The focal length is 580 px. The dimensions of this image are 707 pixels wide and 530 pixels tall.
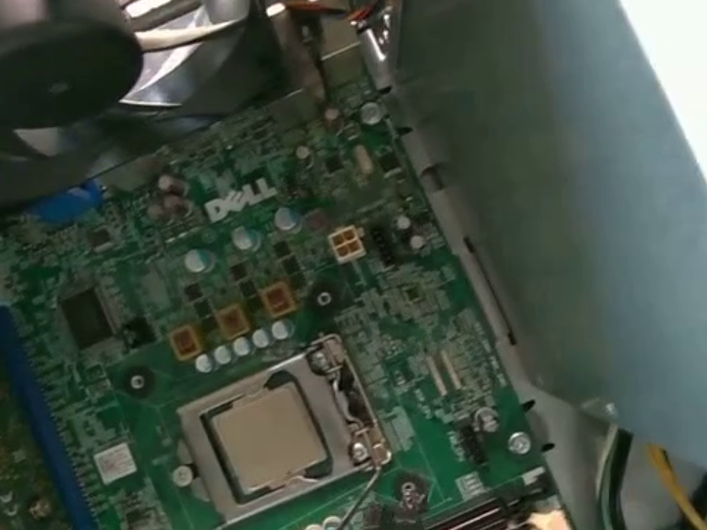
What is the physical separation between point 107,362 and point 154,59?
0.113 meters

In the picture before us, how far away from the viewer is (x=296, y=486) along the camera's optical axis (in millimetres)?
203

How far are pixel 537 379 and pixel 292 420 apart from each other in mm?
89

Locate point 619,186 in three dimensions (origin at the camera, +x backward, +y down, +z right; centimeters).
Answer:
(-9.3, -1.3, 4.3)

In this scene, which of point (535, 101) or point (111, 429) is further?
point (111, 429)

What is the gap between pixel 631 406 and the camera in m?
0.128

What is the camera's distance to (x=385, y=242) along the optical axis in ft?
0.695

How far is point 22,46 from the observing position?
105 millimetres

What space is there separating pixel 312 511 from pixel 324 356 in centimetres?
5.7

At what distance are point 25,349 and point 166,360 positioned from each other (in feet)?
0.175

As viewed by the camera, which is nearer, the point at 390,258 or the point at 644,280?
the point at 644,280

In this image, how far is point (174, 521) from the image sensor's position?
207mm

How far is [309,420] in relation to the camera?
0.204m

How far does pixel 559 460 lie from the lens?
8.49 inches

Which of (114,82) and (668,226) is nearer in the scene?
(668,226)

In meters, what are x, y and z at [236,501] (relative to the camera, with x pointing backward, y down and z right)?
(-0.204, 0.085, -0.042)

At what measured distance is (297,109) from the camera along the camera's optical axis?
0.688ft

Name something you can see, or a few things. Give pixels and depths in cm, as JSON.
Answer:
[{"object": "motherboard socket", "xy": [277, 434], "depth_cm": 20.3}]
